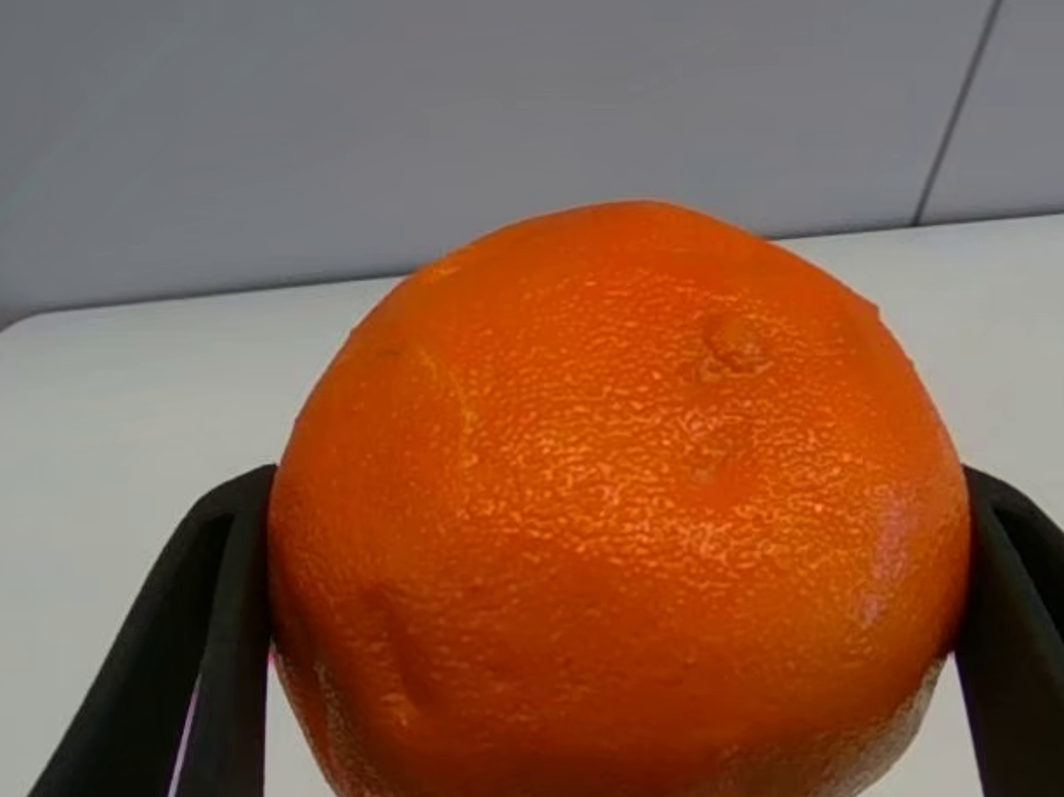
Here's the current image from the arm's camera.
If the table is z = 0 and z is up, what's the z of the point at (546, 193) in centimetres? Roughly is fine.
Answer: Relative to the table, the height of the point at (546, 193) is 4cm.
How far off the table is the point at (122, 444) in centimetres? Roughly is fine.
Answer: Measured up from the table, the point at (122, 444) is at 0cm.
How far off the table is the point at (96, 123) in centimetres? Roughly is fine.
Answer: The point at (96, 123) is 9cm above the table.
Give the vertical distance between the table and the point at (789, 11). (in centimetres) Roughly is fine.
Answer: Relative to the table, the height of the point at (789, 11) is 11cm.
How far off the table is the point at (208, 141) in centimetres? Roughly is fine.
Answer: The point at (208, 141) is 8cm above the table.
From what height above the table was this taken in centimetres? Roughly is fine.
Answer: The lens's height over the table is 35cm.
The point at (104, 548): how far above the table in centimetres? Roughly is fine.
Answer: The point at (104, 548) is 0cm above the table.
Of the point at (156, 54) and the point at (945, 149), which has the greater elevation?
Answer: Of the point at (156, 54) and the point at (945, 149), the point at (156, 54) is higher.
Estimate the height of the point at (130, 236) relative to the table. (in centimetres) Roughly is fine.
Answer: The point at (130, 236) is 4cm above the table.
